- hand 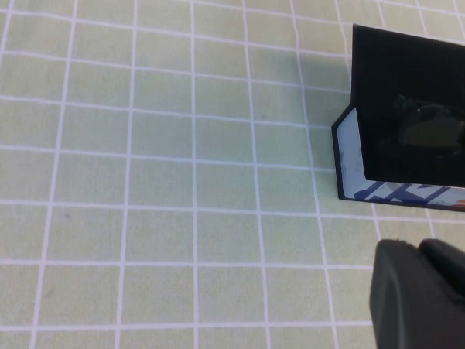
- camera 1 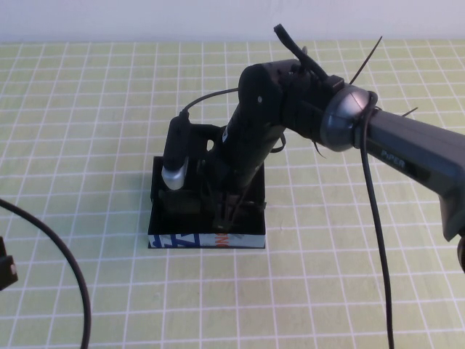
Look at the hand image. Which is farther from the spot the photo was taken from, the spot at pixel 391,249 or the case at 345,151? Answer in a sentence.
The case at 345,151 is deeper.

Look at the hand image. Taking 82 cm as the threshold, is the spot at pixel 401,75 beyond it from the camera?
no

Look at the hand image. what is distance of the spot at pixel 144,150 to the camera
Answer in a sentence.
I'd say 34.9 cm.

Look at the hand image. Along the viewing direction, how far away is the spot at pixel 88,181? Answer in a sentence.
It's about 32.9 cm away.

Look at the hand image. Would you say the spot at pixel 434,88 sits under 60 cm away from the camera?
yes

